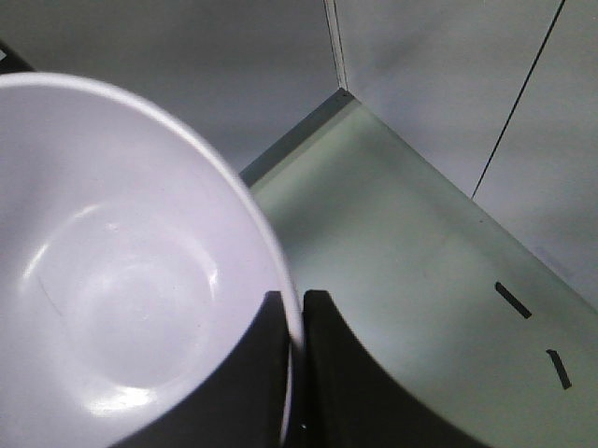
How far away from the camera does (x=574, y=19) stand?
483 mm

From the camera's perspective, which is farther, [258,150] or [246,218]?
[258,150]

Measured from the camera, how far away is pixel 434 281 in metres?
1.114

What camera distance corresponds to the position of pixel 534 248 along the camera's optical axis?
37.66 inches

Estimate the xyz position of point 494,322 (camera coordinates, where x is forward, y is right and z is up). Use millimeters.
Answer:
(1064, 447, -257)

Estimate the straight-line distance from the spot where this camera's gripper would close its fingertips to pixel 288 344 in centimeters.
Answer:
2.7

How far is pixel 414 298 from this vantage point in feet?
3.636

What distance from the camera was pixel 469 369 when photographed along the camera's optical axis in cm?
104.3

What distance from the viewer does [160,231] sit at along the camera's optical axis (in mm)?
150

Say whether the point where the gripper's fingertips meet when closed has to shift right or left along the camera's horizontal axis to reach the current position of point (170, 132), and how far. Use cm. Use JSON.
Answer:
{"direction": "left", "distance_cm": 3.2}

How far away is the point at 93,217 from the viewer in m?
0.153

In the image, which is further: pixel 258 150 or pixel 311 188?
pixel 311 188

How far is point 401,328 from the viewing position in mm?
1091

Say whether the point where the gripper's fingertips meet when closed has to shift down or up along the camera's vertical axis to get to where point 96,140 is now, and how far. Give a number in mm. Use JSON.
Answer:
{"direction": "up", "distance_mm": 50}

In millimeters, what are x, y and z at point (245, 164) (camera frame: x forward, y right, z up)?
(1173, -139, 117)

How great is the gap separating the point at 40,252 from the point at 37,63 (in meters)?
0.617

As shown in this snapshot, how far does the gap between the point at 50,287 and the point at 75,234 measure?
20 mm

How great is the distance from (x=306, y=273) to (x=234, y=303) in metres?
1.039

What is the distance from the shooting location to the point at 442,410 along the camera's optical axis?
1.023 m

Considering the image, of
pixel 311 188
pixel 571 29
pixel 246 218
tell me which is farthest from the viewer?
pixel 311 188

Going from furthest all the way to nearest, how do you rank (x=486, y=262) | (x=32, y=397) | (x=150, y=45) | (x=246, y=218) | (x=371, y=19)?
(x=486, y=262) → (x=371, y=19) → (x=150, y=45) → (x=32, y=397) → (x=246, y=218)

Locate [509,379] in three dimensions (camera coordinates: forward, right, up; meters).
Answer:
(1.020, 0.461, -0.371)

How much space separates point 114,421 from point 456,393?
102.9cm

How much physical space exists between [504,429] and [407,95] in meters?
0.734

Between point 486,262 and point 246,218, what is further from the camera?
point 486,262

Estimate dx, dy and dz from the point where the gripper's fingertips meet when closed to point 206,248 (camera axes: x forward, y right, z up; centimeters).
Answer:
(2.5, -2.9, 1.8)

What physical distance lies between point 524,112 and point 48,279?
67.5 cm
